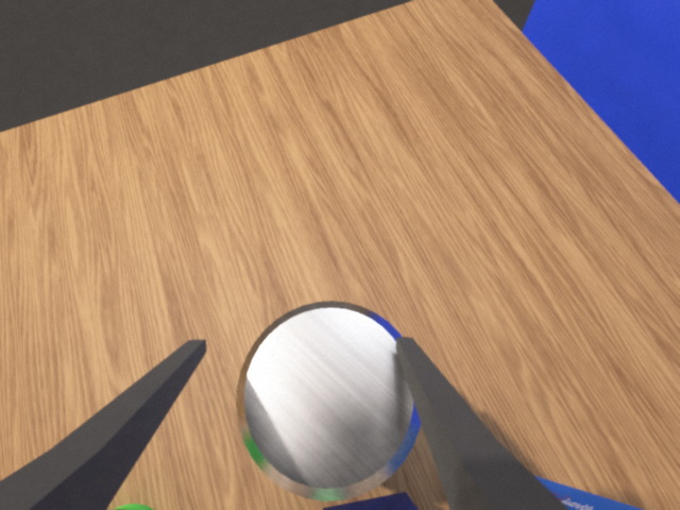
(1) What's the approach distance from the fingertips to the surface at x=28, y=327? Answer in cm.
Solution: 14.2 cm.
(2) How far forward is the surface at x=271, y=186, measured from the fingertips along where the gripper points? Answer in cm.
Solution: 19.7 cm.
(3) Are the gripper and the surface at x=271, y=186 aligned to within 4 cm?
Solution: No.
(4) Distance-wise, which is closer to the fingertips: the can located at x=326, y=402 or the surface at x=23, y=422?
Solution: The can located at x=326, y=402.
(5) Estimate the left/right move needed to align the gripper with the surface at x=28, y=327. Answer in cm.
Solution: 20.6 cm left.
